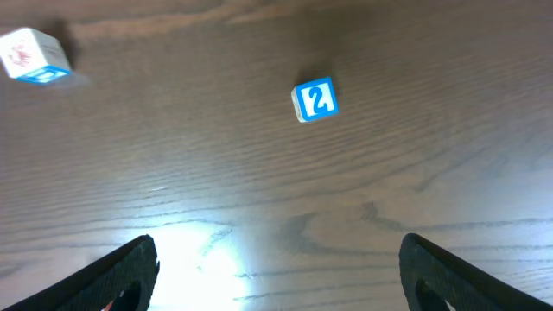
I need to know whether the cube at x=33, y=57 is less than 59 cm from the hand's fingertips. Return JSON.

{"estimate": true}

